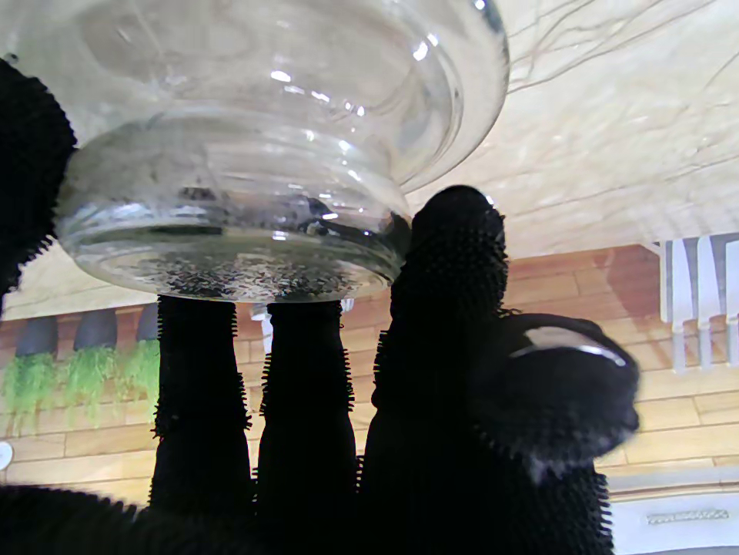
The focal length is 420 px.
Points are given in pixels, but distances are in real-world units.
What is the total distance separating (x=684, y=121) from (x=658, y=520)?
36.9 centimetres

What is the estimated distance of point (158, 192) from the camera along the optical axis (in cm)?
6.7

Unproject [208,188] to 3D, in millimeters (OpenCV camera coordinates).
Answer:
(-27, -15, 67)

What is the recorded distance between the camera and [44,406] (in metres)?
0.440

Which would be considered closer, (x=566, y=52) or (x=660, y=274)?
(x=566, y=52)

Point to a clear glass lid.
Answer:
(240, 154)

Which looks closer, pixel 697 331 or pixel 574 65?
pixel 574 65

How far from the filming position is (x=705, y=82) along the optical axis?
0.189 meters

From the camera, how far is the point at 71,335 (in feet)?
1.537

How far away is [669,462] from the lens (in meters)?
0.419

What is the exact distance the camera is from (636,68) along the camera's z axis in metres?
0.172

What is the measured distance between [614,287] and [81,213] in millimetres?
502

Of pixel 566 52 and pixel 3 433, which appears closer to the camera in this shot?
pixel 566 52

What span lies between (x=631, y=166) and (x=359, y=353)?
29.8 centimetres

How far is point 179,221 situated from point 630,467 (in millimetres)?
487

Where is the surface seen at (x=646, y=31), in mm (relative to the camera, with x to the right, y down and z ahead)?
(93, -83, 156)

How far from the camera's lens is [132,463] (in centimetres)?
41.7

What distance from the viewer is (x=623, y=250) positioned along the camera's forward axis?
1.572ft
